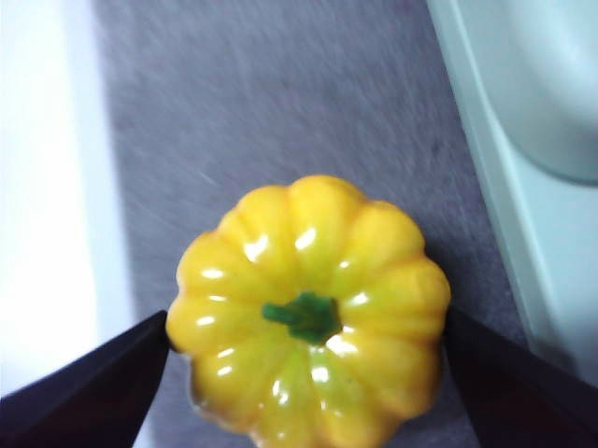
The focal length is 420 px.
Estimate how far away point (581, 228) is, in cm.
11.3
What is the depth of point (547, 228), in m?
0.115
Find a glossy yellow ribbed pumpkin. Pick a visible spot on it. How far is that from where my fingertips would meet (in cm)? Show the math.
Where the fingertips would meet: at (309, 323), depth ≈ 12.3 cm
Glossy yellow ribbed pumpkin: at (308, 316), depth ≈ 9.7 cm
Ahead = object depth − fingertip depth = 9.7 − 12.3 = -2.6 cm
Right of the fingertips ≈ 0.0 cm
Down from the fingertips ≈ -0.8 cm
Total distance = √(ahead² + right² + down²) = √((-2.6)² + 0.0² + (-0.8)²) = 2.7 cm
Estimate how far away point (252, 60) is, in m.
0.201
